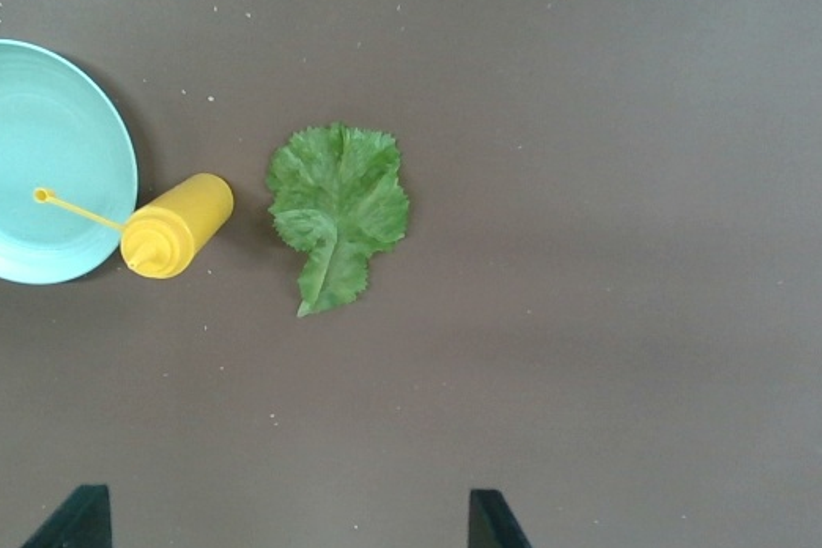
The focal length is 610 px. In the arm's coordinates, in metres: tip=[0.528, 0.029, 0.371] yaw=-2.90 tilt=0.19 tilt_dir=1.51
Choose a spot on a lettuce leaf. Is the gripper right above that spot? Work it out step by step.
Lettuce leaf: pixel (340, 203)
Spot straight below the gripper: (343, 224)
Gap right in the image: about -0.002 m
Gap up in the image: about 0.017 m
Image right, in the arm's axes = (cos(yaw), sin(yaw)) = (cos(-2.90), sin(-2.90)) = (-0.971, -0.239)
Image up, in the arm's axes = (-sin(yaw), cos(yaw)) = (0.239, -0.971)
Move = gap right * image right + gap up * image up = -0.002 * (-0.971, -0.239) + 0.017 * (0.239, -0.971) = (0.006, -0.016) m
Target = tip + move = (0.528, 0.029) + (0.006, -0.016) = (0.534, 0.013) m
Distance to move = sqrt(0.006^2 + (-0.016)^2) = 0.017 m
Lined up (within 0.02 m)? 0.017 < 0.02, so yes
